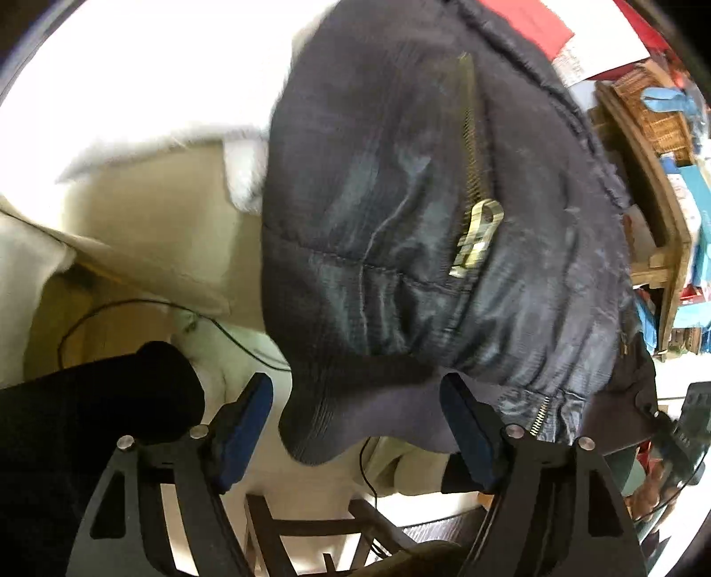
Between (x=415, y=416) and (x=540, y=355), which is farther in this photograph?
(x=540, y=355)

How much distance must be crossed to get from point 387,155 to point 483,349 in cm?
11.0

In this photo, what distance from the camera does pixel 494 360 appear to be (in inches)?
5.64

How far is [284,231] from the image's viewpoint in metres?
0.086

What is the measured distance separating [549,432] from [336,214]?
28.8 centimetres

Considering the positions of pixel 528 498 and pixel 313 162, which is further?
pixel 313 162

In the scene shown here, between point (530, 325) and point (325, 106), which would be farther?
point (530, 325)

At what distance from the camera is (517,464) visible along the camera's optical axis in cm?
5.5

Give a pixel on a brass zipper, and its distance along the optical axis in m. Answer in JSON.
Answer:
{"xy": [478, 238], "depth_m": 0.103}

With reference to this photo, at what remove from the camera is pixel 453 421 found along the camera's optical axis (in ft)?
0.322

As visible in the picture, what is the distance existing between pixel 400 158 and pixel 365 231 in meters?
0.029

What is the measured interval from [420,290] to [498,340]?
6.6 centimetres

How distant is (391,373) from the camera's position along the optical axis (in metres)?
0.120

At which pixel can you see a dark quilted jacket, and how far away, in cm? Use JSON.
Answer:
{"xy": [400, 231], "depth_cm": 9.4}

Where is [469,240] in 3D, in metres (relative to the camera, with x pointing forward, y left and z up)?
(0.104, -0.048, 0.026)

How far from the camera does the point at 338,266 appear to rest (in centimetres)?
9.3

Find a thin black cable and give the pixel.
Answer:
(222,329)

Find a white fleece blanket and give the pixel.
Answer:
(147, 88)

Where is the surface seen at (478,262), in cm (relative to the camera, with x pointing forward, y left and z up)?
(11.1, -5.6, 1.9)

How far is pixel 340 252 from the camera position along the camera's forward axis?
0.092 m

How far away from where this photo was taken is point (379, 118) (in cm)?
7.8
